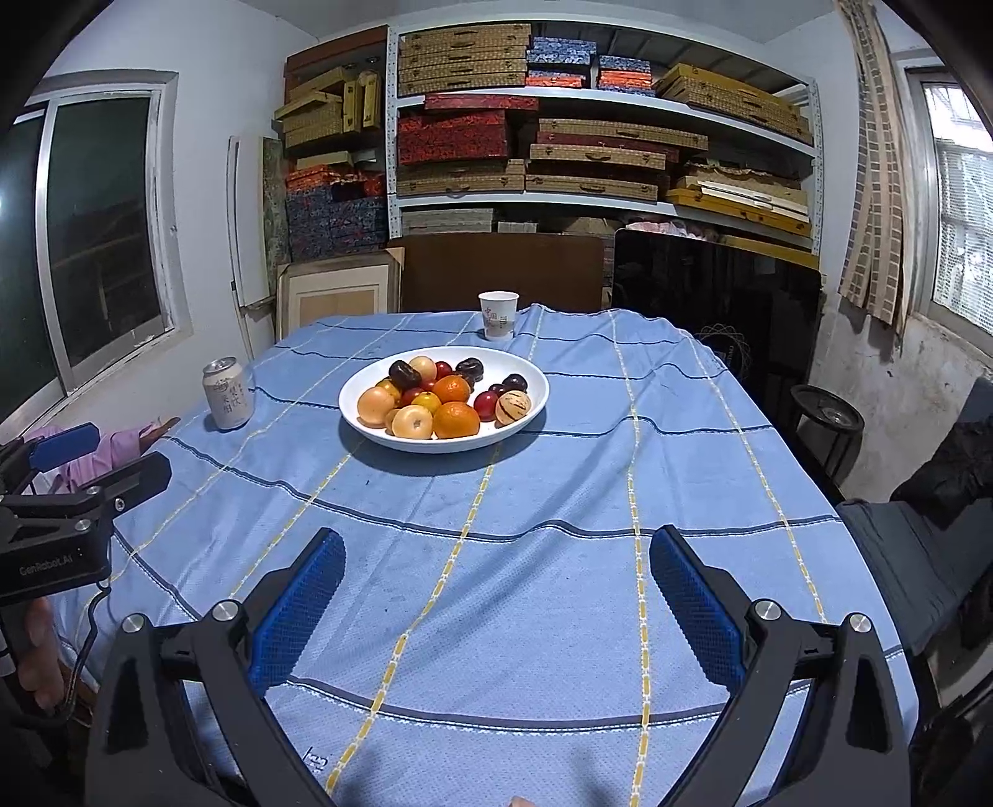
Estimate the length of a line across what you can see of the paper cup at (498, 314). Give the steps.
Real size ≈ 9.1 cm
Opposite edges: (498, 291), (498, 340)
Size in pixels = 340 - 291 = 49 px
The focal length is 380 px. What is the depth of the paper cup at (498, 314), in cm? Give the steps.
Depth = focal length * real size / size in pixels = 380 * 9.1 / 49 = 70.6 cm
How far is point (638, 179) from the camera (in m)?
1.22
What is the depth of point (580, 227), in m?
1.41
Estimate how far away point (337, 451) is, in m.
0.40
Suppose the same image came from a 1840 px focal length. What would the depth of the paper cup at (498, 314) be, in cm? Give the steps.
Depth = focal length * real size / size in pixels = 1840 * 9.1 / 49 = 341.7 cm
